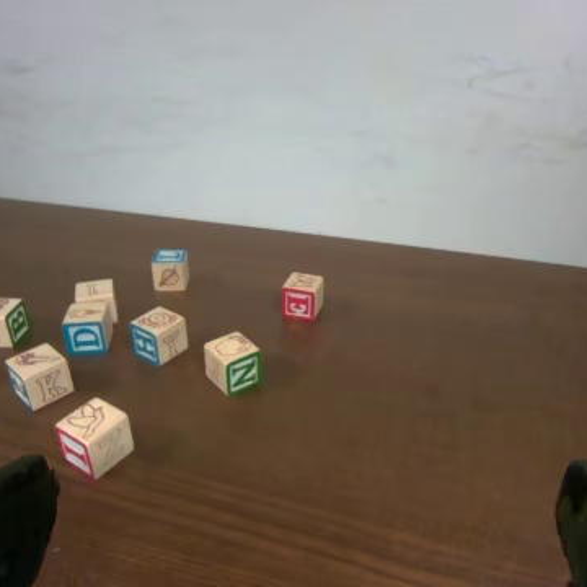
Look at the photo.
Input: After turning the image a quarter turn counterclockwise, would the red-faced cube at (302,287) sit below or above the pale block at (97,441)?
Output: above
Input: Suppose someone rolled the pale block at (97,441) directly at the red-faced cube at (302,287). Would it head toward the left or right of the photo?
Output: right
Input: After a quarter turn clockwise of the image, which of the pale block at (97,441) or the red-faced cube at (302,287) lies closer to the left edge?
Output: the pale block
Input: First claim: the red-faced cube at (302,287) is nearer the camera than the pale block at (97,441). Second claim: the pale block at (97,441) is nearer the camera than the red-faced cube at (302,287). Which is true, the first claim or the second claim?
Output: the second claim
